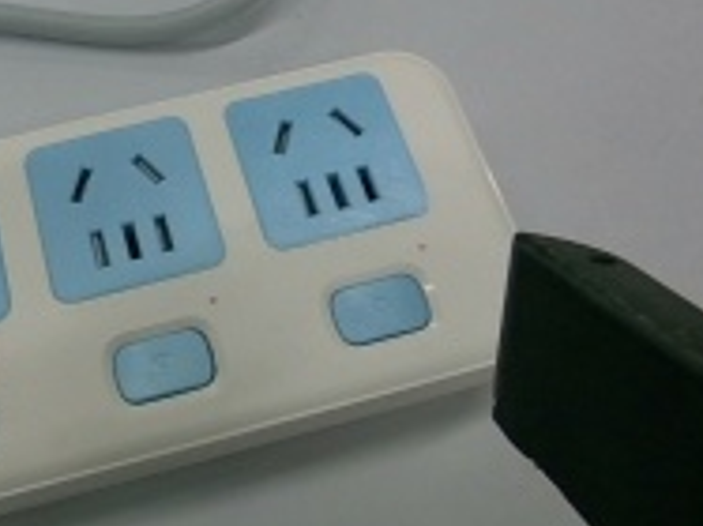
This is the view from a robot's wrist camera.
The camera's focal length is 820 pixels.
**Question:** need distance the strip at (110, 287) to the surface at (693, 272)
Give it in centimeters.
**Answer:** Estimated: 13.8 cm.

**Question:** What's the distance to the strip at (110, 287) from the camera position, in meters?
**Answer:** The camera is 0.150 m from the strip at (110, 287).

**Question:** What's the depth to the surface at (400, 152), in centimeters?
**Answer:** It's roughly 17.2 cm from the lens.

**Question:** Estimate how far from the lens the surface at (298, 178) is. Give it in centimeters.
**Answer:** Maybe 16.5 cm.

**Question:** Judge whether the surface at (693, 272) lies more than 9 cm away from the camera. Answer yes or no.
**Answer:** yes

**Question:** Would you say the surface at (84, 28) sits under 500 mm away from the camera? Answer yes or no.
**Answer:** yes

